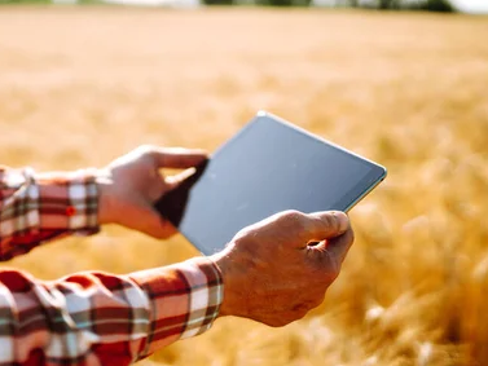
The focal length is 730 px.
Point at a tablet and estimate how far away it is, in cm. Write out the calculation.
Position in the image: (264, 181)
Edge pixels: (158, 210), (381, 166)
Span in the image = sqrt((381 - 158)**2 + (210 - 166)**2) = 227 px
Actual span ~ 22.0 cm
Distance = focal length * actual span / span in the image = 730 * 22.0 / 227 = 70.7 cm
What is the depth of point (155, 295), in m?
0.528
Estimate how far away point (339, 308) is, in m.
0.965
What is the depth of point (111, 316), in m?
0.506
